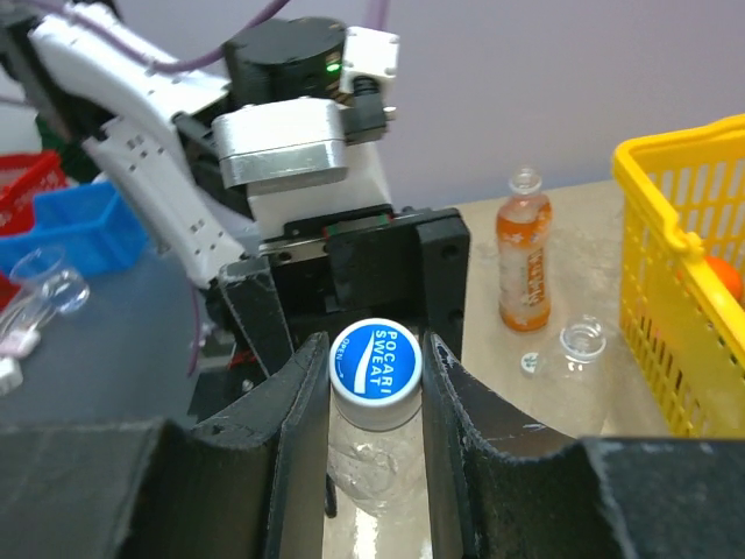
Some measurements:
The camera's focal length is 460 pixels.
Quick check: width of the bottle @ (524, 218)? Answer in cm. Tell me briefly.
From the image, the width of the bottle @ (524, 218) is estimated at 4.9 cm.
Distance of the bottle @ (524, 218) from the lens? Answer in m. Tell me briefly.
From the lens, the bottle @ (524, 218) is about 0.469 m away.
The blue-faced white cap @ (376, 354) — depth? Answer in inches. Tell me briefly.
The z-distance from the camera to the blue-faced white cap @ (376, 354) is 5.1 in.
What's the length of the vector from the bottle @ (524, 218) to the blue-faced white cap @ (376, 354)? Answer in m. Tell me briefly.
Measured point to point, the bottle @ (524, 218) and the blue-faced white cap @ (376, 354) are 0.381 m apart.
